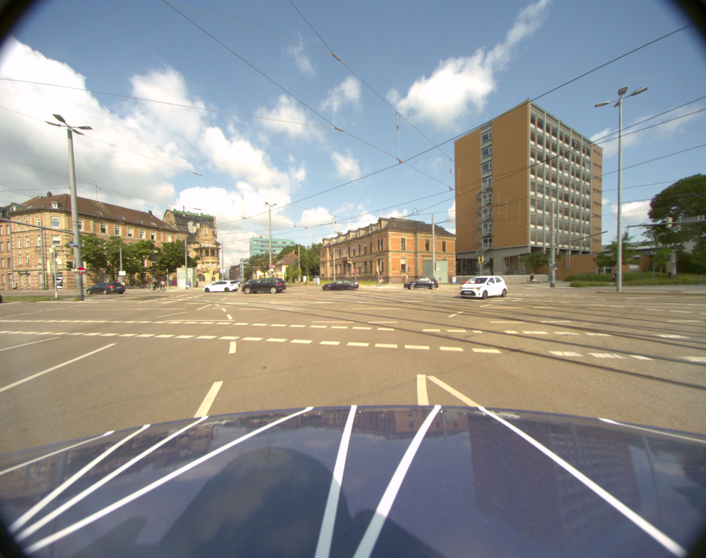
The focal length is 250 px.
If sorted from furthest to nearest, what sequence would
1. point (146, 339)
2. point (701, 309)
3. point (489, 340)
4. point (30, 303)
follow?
point (30, 303)
point (701, 309)
point (146, 339)
point (489, 340)

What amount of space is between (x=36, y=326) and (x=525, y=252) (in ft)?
217

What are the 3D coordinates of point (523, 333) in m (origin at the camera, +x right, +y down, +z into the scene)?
(4.85, 1.48, 7.10)

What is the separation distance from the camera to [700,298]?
45.9ft

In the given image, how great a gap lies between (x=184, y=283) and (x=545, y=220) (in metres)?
78.1

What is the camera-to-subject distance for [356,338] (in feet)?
22.8

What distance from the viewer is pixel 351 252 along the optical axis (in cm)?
6025

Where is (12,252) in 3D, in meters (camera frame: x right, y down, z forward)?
(-68.36, -5.76, 49.64)

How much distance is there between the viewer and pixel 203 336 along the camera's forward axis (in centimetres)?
736

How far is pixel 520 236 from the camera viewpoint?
53.5 metres

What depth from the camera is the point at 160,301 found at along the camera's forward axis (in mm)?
19589

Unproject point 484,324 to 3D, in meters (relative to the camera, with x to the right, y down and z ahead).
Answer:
(4.42, 1.46, 8.42)

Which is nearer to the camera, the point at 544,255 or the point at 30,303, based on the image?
the point at 30,303

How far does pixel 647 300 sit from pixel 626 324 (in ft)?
31.2

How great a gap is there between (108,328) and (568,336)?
15057mm

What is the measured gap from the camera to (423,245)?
167 feet

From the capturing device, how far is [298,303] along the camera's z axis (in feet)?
53.4

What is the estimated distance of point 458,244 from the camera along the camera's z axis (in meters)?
57.5

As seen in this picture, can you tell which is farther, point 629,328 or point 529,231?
point 529,231

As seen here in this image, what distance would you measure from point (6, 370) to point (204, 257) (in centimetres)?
8592

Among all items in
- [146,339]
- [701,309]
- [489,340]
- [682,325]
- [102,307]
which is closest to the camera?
[489,340]

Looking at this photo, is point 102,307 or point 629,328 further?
point 102,307

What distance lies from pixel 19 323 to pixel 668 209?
87984mm
